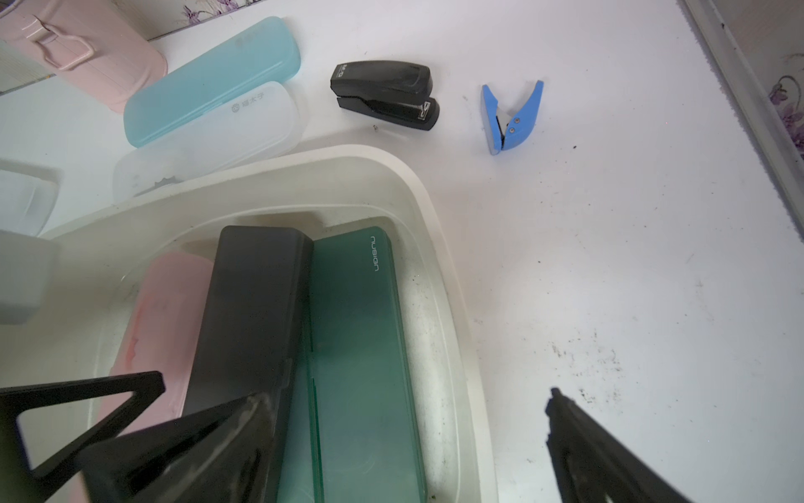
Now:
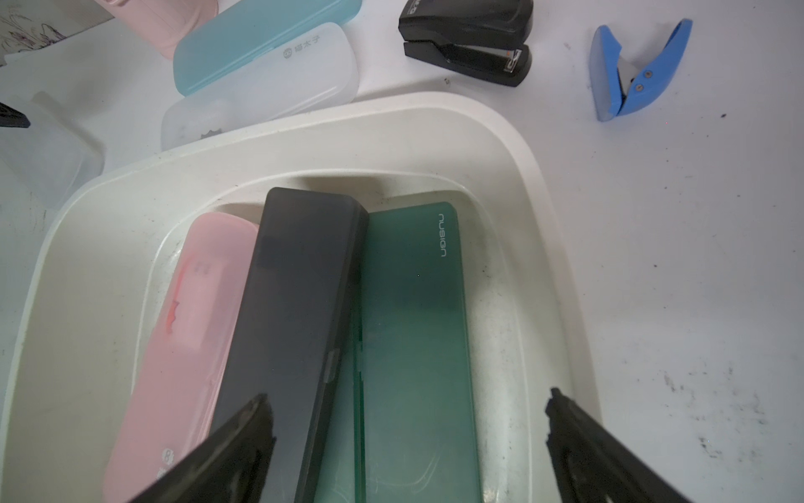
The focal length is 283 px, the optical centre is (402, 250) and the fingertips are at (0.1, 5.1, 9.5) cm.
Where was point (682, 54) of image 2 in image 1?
[538, 106]
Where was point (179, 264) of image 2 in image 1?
[137, 304]
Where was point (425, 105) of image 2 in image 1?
[346, 154]
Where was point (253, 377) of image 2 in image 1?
[214, 394]
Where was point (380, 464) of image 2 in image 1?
[334, 454]
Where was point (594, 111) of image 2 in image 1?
[487, 147]
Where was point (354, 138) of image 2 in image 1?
[293, 181]
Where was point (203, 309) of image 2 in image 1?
[163, 342]
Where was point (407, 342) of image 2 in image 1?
[351, 346]
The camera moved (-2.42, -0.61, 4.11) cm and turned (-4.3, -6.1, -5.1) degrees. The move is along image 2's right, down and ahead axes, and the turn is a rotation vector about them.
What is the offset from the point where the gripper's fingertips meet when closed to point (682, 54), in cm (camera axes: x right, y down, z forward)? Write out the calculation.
In image 1: (538, 106)
Lens distortion: small
With the camera's turn undone = (538, 106) rotated by (4.3, 6.1, 5.1) degrees = (599, 83)
Parallax in x = 599 - 682 = -83 px
Pixels from centre = 599 - 402 = 197 px
Depth = (focal length · move right - pixels from centre · move ahead) / parallax = (283 · (-2.42) - 197 · 4.11) / (-83) = (-684.86 - 809.67) / (-83) = -1494.53 / (-83) = 18.0 cm
Right of the camera ≈ 17.9 cm
Down from the camera ≈ -11.6 cm
Offset = (right, down, depth) - fingertips = (17.9, -11.6, 18.0) - (0.1, 5.1, 9.5) = (17.8, -16.7, 8.5) cm
Is that point where the fingertips would close? no
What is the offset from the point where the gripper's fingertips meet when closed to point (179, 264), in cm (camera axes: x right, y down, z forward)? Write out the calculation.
In image 1: (137, 304)
Lens distortion: small
With the camera's turn undone = (137, 304) rotated by (4.3, 6.1, 5.1) degrees = (188, 258)
Parallax in x = 188 - 179 = 9 px, too small to triangulate
Depth by eye ≈ 23.0 cm
Right of the camera ≈ -18.3 cm
Down from the camera ≈ 1.1 cm
Offset = (right, down, depth) - fingertips = (-18.3, 1.1, 23.0) - (0.1, 5.1, 9.5) = (-18.4, -4.0, 13.5) cm
Is that point where the fingertips would close? no
